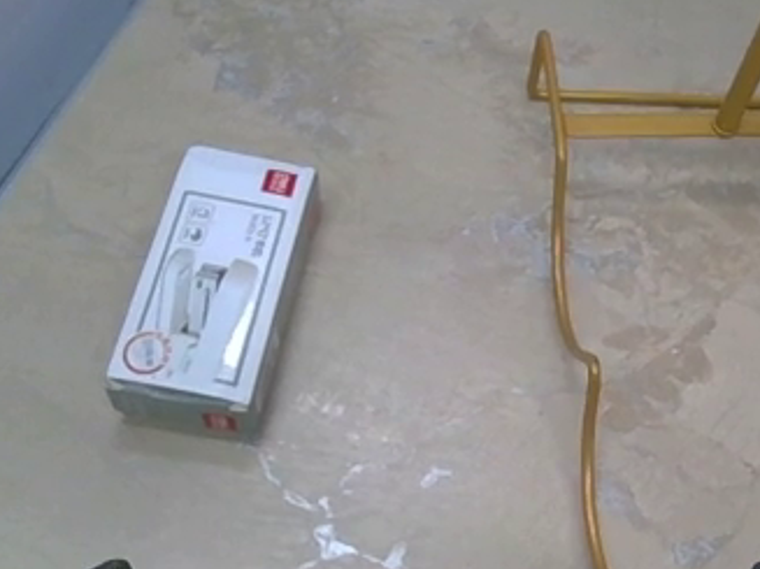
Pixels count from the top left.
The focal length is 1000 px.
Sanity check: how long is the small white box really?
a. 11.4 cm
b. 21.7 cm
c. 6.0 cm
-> a
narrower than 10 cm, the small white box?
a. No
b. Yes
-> b
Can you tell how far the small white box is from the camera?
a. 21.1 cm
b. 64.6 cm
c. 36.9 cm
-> c
